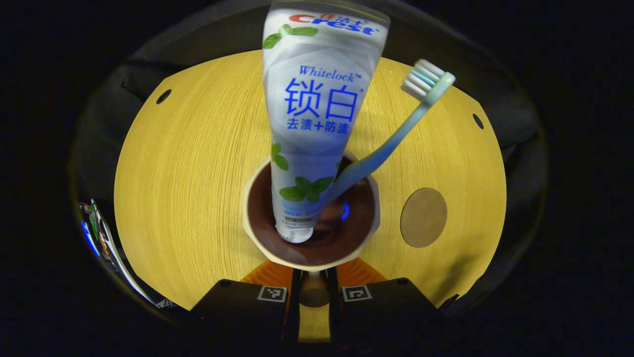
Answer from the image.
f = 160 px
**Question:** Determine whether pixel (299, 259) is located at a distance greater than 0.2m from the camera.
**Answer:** no

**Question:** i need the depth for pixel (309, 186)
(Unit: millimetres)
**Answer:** 76mm or so.

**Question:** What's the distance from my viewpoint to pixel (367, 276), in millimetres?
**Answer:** Estimated at 79mm.

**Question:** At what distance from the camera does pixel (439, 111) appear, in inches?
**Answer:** I'd estimate 9.1in.

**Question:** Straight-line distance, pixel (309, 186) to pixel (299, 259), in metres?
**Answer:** Approximately 0.063m.

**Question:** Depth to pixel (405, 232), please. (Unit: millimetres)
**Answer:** Close to 194mm.

